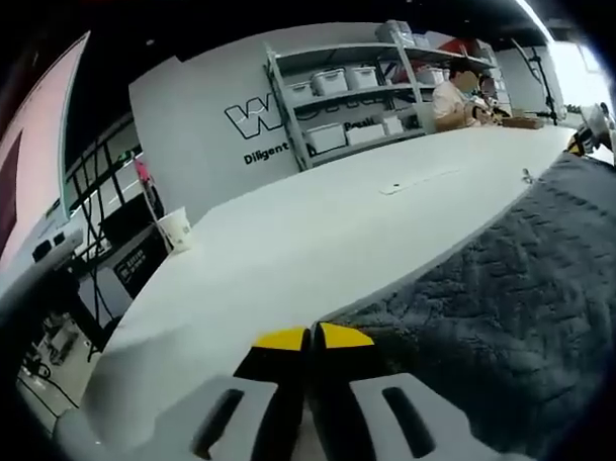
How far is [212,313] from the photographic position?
0.175m

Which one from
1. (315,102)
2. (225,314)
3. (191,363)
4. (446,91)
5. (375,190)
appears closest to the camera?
(191,363)

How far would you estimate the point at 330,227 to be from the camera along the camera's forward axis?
26.6cm

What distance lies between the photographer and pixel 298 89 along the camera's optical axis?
1.810 meters

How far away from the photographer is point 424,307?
10.7 centimetres

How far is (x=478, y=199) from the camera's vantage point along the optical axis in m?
0.195

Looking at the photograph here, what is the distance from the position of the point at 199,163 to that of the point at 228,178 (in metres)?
0.398

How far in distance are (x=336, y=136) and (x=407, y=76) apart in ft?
4.641

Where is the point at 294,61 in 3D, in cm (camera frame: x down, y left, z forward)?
(-178.9, 14.6, 173.4)

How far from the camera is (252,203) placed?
0.594m

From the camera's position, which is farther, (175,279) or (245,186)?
(245,186)

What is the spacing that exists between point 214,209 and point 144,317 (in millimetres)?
642

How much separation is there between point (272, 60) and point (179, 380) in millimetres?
2198

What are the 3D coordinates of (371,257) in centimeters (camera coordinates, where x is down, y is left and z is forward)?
(2.3, -5.5, 17.9)

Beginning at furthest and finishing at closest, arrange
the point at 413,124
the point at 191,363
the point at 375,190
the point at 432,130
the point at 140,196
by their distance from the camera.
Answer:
the point at 413,124, the point at 140,196, the point at 432,130, the point at 375,190, the point at 191,363

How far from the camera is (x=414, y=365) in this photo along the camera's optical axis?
3.03 inches

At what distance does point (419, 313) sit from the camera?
0.104 metres

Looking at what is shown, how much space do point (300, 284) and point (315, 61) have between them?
262.3 cm

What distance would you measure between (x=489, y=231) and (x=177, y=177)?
2.646m

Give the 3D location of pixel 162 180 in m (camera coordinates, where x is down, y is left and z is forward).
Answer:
(-0.583, 1.693, 2.017)

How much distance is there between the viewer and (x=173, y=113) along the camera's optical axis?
1.879 meters

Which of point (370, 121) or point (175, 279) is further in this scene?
point (370, 121)

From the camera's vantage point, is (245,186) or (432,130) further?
(245,186)
